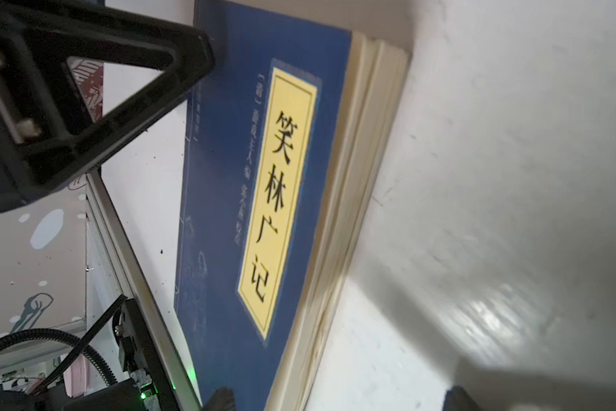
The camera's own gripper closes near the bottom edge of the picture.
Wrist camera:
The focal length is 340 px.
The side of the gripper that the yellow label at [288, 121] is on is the left.
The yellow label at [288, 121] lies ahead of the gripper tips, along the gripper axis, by 0.052 m.
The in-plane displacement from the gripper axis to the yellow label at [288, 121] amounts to 0.015 m left and 0.060 m up.
